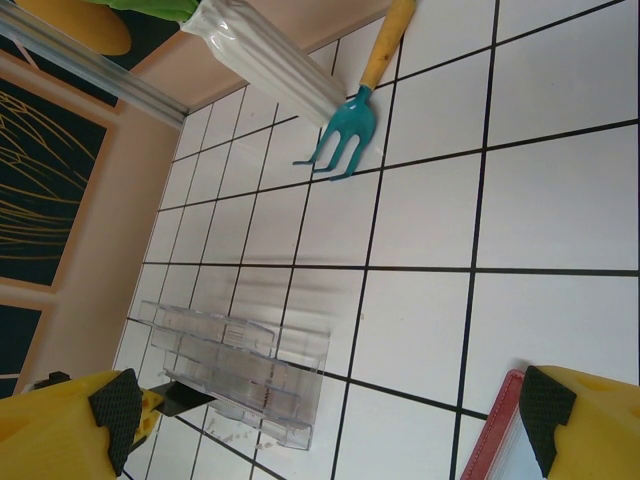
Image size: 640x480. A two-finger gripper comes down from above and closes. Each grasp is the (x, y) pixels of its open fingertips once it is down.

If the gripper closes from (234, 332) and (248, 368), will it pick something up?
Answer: Yes

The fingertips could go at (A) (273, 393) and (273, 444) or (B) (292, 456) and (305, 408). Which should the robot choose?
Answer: A

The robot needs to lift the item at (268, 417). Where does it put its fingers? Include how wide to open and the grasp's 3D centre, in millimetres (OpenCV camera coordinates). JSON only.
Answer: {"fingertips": [[277, 442], [284, 400]], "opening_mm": 38, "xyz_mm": [-37, 168, 374]}

